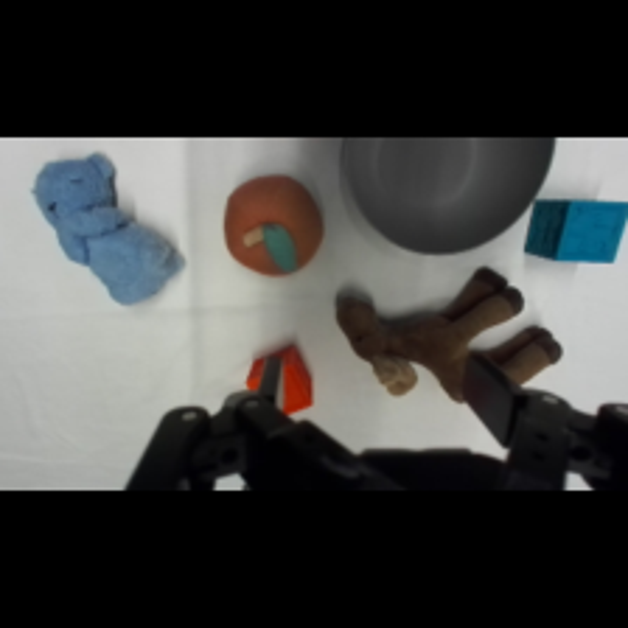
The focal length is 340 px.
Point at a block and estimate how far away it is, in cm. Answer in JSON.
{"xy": [584, 231], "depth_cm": 32.1}
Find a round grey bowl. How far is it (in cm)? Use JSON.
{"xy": [424, 194], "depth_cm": 35.7}
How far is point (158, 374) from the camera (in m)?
0.43
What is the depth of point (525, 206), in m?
0.30
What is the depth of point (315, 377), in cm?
42.9
